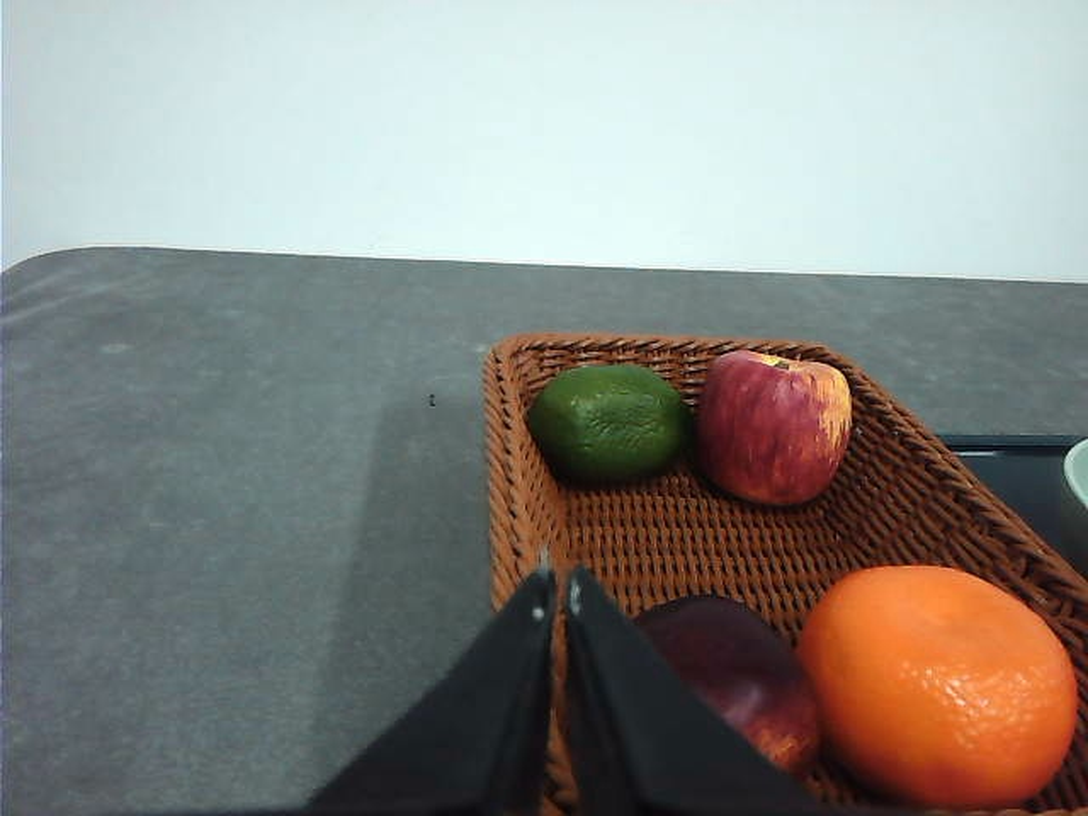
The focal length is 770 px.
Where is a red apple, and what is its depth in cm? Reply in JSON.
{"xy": [772, 412], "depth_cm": 34.1}
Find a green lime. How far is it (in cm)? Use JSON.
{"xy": [606, 424], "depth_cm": 35.4}
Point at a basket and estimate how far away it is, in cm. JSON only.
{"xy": [663, 539], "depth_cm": 34.7}
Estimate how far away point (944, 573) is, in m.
0.248
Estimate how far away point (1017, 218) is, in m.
0.762
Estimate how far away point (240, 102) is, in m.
0.649
